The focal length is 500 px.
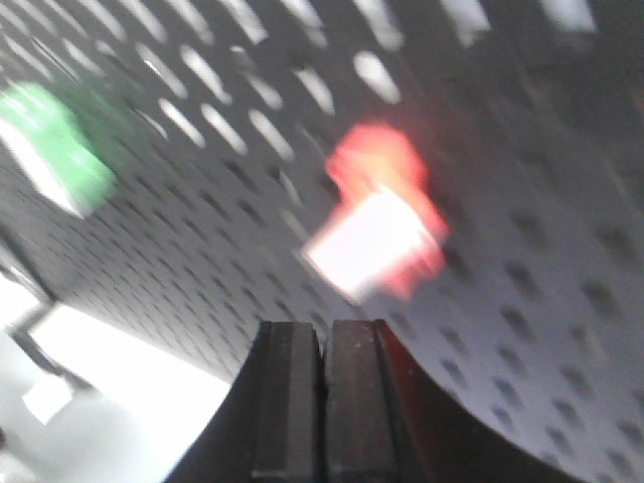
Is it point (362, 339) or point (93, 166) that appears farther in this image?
point (93, 166)

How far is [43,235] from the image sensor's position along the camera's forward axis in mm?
327

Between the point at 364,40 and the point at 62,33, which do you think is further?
the point at 62,33

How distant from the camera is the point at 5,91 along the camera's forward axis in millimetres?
216

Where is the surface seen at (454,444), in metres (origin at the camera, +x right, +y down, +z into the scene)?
(0.018, 0.030, 0.069)

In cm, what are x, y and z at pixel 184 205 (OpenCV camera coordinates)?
(-5.5, -0.8, 19.9)

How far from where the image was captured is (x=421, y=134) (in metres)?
0.124

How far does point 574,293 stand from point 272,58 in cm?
9.9

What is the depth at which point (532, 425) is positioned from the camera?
0.550 ft

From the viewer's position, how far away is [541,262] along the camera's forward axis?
127 millimetres

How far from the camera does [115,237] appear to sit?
0.865 ft

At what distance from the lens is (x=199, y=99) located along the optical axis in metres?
0.155

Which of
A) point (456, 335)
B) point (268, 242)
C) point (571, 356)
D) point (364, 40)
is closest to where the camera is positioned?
point (364, 40)

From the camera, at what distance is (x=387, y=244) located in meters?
0.129

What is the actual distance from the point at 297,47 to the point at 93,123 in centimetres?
11.0

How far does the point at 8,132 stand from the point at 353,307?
6.49 inches

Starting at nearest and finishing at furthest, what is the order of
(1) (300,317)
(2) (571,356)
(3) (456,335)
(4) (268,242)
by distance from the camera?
(2) (571,356), (3) (456,335), (4) (268,242), (1) (300,317)

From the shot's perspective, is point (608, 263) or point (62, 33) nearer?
point (608, 263)

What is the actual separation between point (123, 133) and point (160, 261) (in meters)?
0.080

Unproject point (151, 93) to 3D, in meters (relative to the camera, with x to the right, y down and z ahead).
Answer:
(-0.056, -0.044, 0.165)

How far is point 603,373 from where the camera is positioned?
0.138 metres

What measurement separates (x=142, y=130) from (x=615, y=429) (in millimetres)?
183

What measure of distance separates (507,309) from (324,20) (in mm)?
93
